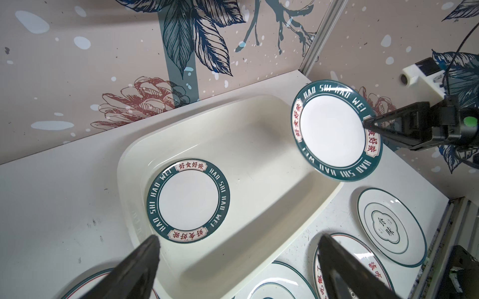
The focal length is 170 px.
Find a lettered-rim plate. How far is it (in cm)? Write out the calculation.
Location: (178, 236)
Edge pixels: (175, 162), (201, 239)
Apparent span = √((201 - 175)² + (239 - 162)²) = 81 px
Physical span ≈ 17.9 cm
Depth = focal length · physical span / apparent span = 170 · 17.9 / 81 = 37.6 cm
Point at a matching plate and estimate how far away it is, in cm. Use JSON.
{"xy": [391, 226], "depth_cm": 45.1}
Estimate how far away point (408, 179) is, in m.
0.554
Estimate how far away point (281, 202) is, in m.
0.428
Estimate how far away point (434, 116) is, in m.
0.263
